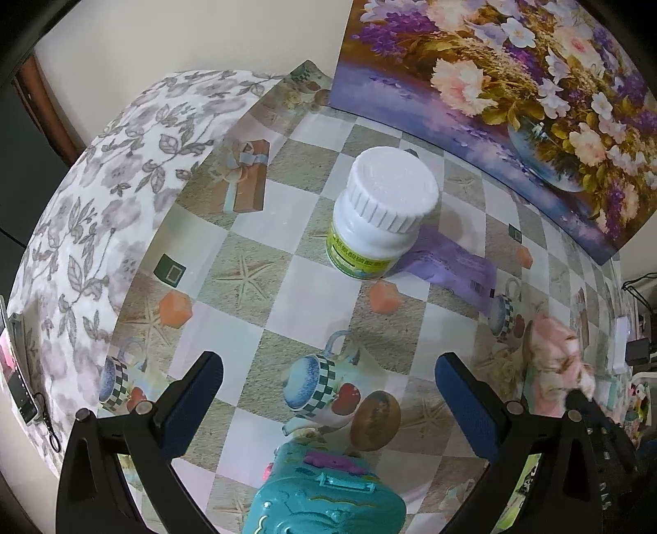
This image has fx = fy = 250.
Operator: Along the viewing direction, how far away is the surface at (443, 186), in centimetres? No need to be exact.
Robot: 26 cm
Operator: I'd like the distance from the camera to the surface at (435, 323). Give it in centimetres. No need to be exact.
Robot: 21 cm
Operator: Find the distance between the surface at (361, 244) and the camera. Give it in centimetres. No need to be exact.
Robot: 15 cm
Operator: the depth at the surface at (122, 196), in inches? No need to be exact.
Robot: 8 in
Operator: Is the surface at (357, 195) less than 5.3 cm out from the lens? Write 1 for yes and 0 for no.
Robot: 0
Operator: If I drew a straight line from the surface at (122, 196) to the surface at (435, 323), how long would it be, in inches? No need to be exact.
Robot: 14 in
